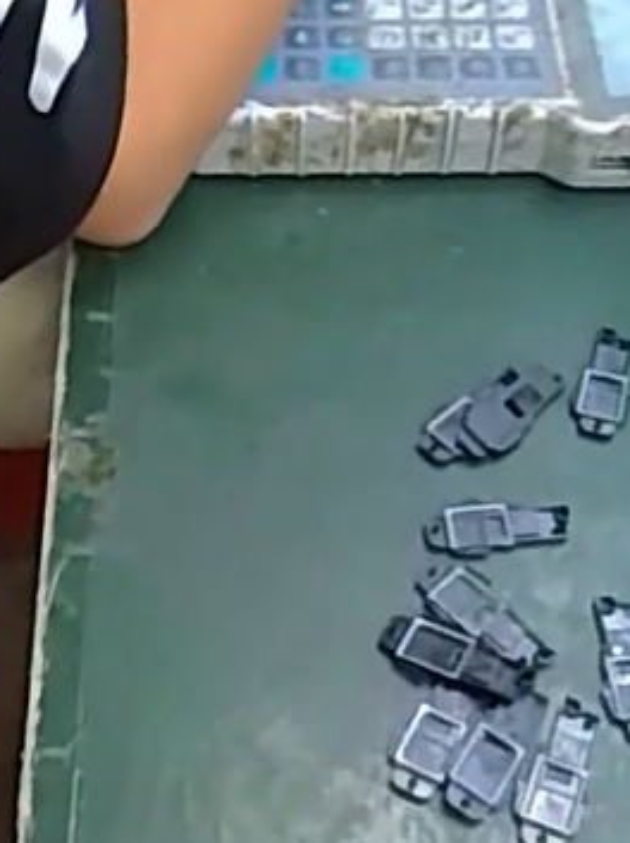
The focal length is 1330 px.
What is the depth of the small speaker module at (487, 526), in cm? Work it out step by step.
Edges: (424, 530), (568, 530)
Actual span: about 4.0 cm
Apparent span = 568 - 424 = 144 px
Depth = focal length * actual span / apparent span = 1330 * 4.0 / 144 = 36.9 cm
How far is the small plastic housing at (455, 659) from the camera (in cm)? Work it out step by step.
Edges: (383, 632), (531, 687)
Actual span: about 4.1 cm
Apparent span = sqrt((531 - 383)^2 + (687 - 632)^2) = 158 px
Depth = focal length * actual span / apparent span = 1330 * 4.1 / 158 = 34.5 cm
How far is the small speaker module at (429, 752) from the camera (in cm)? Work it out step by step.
Edges: (446, 710), (404, 798)
Actual span: about 2.4 cm
Apparent span = sqrt((446 - 404)^2 + (798 - 710)^2) = 98 px
Depth = focal length * actual span / apparent span = 1330 * 2.4 / 98 = 32.6 cm
